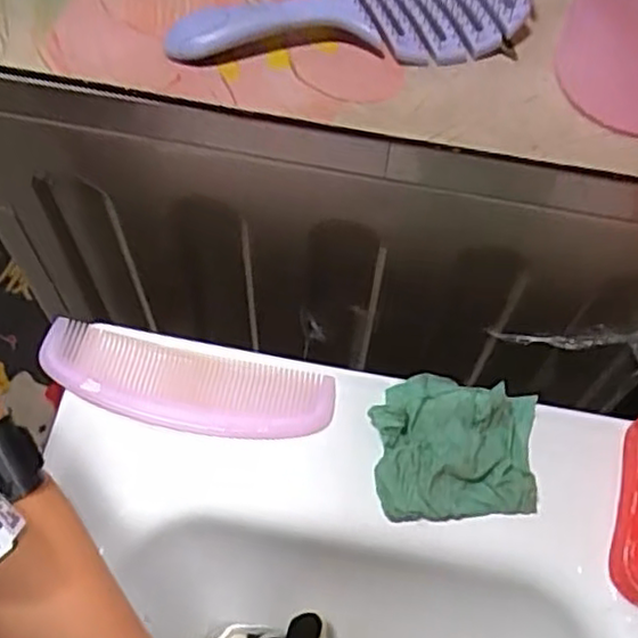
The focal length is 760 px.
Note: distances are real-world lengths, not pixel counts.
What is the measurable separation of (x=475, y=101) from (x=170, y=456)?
0.951 ft

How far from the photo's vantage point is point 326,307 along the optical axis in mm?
613

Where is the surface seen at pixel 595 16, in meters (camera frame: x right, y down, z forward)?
(0.140, -0.151, 0.415)

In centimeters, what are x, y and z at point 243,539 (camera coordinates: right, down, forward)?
(-5.0, 14.7, 48.7)

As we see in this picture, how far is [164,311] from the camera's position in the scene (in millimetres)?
655

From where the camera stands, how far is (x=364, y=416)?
19.84 inches

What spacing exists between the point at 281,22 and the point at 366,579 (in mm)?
357

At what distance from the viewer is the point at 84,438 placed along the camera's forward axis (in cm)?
49.6

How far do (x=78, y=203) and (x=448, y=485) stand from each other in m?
0.333

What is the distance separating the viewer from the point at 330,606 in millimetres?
512

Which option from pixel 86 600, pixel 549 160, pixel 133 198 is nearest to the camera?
pixel 86 600

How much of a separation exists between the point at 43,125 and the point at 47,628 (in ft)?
1.068

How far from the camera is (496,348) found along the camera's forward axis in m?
0.644

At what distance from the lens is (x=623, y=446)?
0.494 metres

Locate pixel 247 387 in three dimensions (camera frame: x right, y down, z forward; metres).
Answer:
(-0.048, 0.048, 0.509)

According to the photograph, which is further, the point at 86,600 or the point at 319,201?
the point at 319,201

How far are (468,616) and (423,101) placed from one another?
336mm

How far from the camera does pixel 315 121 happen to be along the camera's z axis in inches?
18.10

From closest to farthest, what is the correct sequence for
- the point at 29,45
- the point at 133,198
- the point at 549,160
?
the point at 549,160 < the point at 29,45 < the point at 133,198

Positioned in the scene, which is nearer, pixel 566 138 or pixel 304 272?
pixel 566 138

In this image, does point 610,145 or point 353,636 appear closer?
point 610,145

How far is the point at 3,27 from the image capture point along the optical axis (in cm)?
49.9

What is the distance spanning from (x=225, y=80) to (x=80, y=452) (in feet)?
0.824
